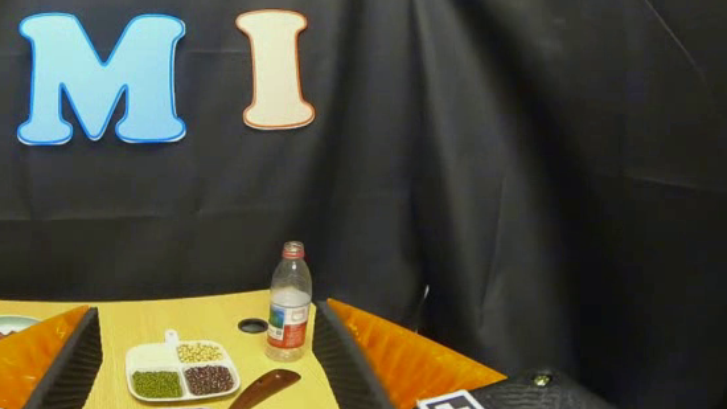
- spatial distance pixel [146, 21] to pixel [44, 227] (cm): 52.8
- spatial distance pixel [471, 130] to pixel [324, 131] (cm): 32.9
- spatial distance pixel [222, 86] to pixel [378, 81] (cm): 36.0
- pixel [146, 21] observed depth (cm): 69.1
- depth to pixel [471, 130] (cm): 88.6
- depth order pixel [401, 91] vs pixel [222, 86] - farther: pixel [401, 91]
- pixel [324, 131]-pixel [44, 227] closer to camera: pixel [44, 227]
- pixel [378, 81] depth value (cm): 94.5
